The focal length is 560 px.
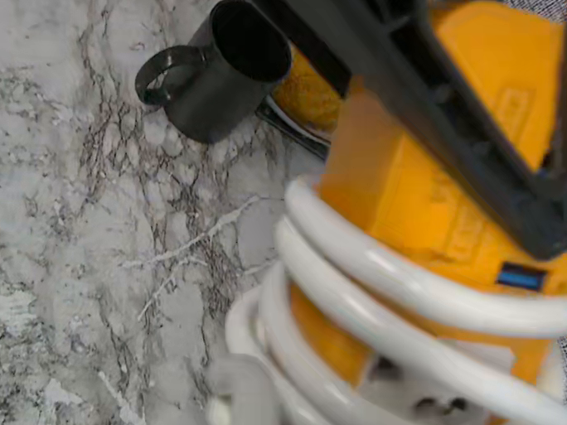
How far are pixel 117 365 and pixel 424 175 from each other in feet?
1.081

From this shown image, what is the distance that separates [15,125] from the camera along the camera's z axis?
1.337ft

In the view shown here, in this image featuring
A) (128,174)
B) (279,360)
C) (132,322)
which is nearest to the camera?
(279,360)

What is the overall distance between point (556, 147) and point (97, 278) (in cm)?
35.1

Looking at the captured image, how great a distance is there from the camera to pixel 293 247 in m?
0.128

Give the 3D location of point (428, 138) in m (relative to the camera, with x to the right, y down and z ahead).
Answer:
(0.027, -0.014, 0.111)

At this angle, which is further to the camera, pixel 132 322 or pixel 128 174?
pixel 128 174

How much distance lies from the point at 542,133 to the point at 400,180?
0.031 metres

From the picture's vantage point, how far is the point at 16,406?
34.1 centimetres

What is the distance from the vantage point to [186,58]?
431 millimetres

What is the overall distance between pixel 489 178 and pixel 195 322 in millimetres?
360

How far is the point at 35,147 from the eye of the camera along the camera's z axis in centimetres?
41.0

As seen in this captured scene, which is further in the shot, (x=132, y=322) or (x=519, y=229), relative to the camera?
(x=132, y=322)

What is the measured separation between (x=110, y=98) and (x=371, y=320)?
1.339 feet

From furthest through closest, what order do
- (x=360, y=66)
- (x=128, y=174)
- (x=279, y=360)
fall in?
1. (x=128, y=174)
2. (x=279, y=360)
3. (x=360, y=66)

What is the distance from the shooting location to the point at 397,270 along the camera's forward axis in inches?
4.59

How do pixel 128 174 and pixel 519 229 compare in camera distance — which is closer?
pixel 519 229

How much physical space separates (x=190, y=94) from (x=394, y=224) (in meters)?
0.373

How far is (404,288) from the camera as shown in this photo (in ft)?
0.381

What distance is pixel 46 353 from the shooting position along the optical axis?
0.364 meters

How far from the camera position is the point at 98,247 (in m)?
0.414

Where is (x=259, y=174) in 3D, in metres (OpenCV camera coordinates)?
(-0.027, -0.036, 0.541)

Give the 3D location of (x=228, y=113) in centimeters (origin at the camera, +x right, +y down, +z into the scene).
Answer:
(-5.0, -8.0, 47.1)
